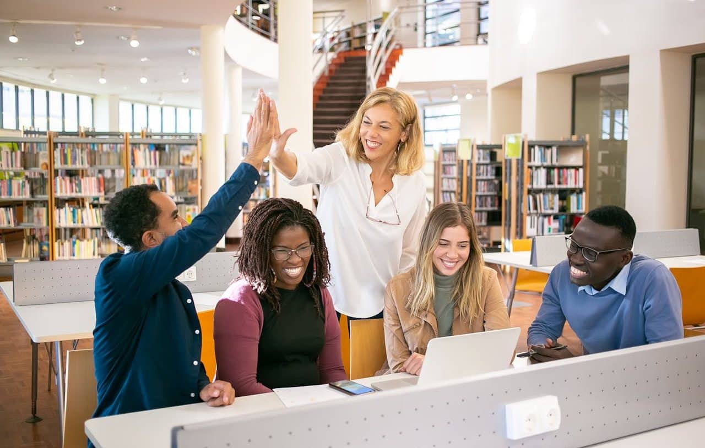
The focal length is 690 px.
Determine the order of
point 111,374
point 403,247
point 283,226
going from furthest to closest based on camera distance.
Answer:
point 403,247, point 283,226, point 111,374

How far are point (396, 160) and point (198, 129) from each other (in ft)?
69.3

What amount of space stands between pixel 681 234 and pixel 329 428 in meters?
5.53

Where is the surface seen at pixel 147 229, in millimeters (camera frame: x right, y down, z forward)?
(-601, 15, 2012)

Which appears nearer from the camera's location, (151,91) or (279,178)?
(279,178)

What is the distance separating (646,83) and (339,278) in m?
7.67

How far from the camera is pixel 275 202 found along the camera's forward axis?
237 cm

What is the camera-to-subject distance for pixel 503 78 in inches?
492

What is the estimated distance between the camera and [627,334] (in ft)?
7.51

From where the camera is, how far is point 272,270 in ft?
7.50

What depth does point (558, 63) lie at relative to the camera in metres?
10.6

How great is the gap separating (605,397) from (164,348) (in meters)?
1.21

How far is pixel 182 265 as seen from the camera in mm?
1862

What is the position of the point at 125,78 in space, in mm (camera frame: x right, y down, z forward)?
(-5352, -3432, 16188)

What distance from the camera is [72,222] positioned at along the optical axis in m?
9.16

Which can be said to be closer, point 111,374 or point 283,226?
point 111,374

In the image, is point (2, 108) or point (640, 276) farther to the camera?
point (2, 108)

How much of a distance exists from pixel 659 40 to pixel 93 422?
8.80 metres

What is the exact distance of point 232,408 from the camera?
74.7 inches

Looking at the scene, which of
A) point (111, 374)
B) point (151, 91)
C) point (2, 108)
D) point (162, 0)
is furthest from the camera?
point (151, 91)

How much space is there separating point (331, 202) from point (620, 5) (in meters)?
8.05

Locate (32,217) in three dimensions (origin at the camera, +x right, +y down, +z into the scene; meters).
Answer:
(-4.31, -0.09, 9.24)

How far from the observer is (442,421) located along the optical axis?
1.46 meters
